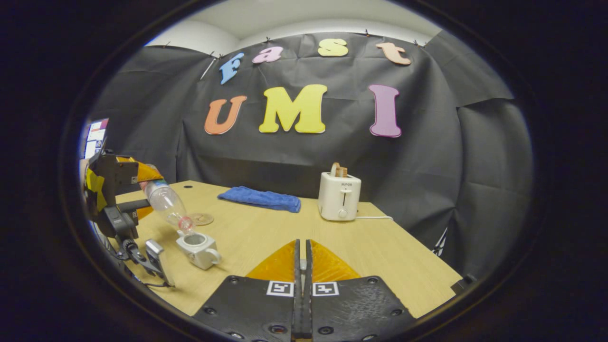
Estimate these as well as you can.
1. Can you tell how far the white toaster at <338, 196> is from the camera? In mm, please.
It's 480 mm away.
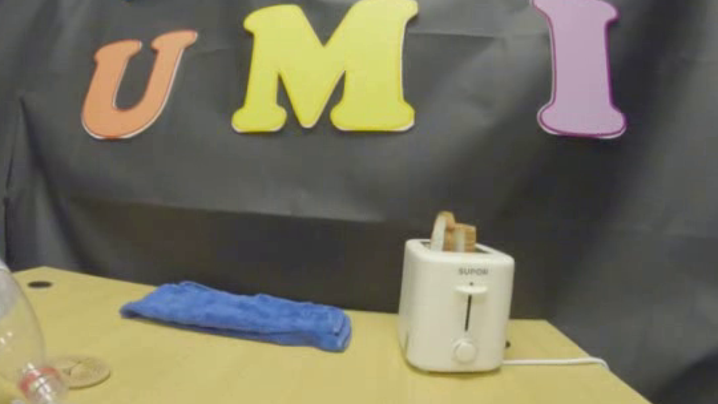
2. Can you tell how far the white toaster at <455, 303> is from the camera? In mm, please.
It's 474 mm away.
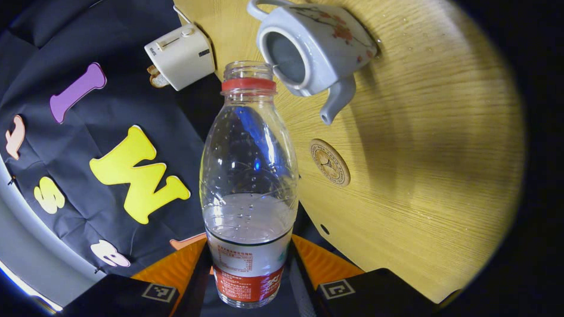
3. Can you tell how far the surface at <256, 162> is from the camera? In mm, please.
It's 92 mm away.
